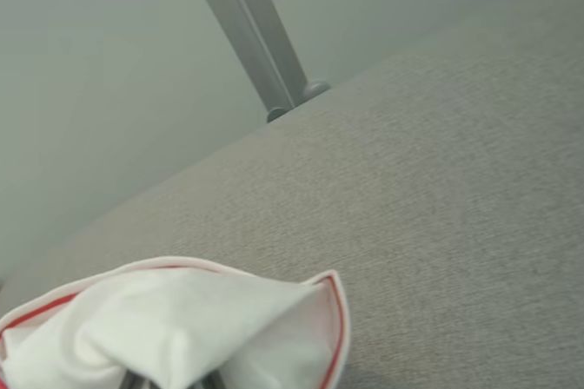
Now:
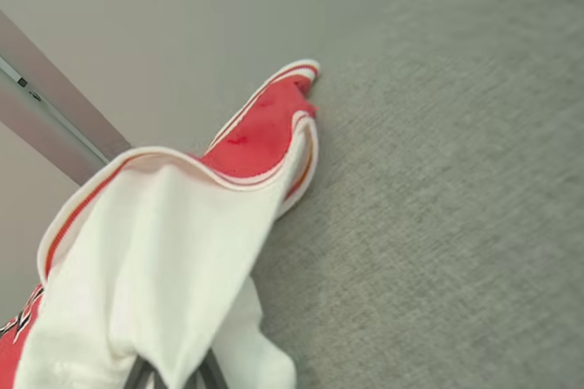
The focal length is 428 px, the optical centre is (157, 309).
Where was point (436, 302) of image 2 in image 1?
[463, 95]
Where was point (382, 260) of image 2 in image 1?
[449, 86]
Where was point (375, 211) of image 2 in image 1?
[453, 71]
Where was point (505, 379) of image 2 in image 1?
[475, 111]
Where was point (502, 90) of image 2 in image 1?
[522, 30]
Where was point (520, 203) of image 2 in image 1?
[506, 66]
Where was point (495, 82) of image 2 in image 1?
[521, 27]
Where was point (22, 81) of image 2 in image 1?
out of view
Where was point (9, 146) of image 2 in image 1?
[221, 42]
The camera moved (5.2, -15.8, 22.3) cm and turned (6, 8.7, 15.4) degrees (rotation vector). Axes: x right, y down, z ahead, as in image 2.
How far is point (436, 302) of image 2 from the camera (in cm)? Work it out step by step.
Match in image 1: (463, 95)
Lens distortion: too large to triangulate
Depth by eye: about 10.6 cm
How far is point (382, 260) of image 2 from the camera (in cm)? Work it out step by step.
Match in image 1: (449, 86)
Lens distortion: too large to triangulate
Depth by eye: about 12.1 cm
